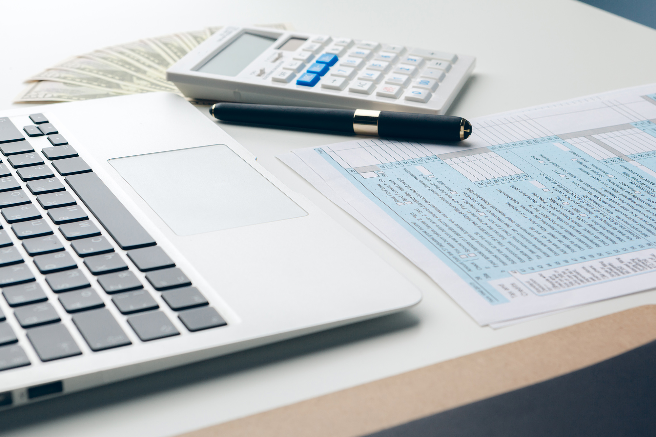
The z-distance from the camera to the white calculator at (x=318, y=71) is 59.2 centimeters.
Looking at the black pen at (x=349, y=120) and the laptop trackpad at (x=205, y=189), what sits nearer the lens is the laptop trackpad.
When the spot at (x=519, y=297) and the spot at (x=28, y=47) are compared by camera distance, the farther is the spot at (x=28, y=47).
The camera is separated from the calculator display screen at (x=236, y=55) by 62.6 centimeters.
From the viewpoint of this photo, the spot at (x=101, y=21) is 73.9 centimeters away.
